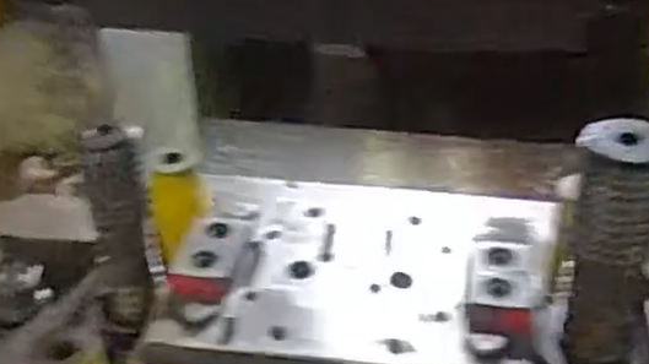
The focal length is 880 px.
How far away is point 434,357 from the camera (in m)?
0.51

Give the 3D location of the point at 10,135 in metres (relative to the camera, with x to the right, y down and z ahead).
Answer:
(-0.388, -0.058, 1.079)

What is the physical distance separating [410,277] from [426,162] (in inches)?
35.23

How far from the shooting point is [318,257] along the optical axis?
0.58 meters

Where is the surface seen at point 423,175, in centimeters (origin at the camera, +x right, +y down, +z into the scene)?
(15.9, -1.0, 141.4)

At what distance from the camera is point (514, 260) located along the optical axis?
54.8 centimetres

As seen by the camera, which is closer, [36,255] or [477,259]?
[477,259]

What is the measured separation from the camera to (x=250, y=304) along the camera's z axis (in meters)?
0.54

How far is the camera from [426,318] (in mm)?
526

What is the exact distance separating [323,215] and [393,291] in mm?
92

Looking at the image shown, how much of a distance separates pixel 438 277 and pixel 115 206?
0.21 m

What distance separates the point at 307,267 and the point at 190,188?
15.0cm

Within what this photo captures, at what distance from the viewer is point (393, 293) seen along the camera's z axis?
0.55 metres

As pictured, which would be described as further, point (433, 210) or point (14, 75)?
point (14, 75)

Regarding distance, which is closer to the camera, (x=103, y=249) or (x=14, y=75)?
(x=103, y=249)

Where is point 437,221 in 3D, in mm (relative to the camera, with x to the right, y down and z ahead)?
(77, 27, 603)

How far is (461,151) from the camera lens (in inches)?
57.50

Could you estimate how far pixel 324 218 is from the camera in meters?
0.61

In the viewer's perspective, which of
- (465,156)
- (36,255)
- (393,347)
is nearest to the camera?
(393,347)

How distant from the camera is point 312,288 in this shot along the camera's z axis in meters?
0.55

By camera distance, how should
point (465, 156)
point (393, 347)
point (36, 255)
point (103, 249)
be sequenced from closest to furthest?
point (393, 347) < point (103, 249) < point (36, 255) < point (465, 156)

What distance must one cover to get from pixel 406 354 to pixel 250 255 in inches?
4.86

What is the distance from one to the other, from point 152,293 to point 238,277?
7.8cm
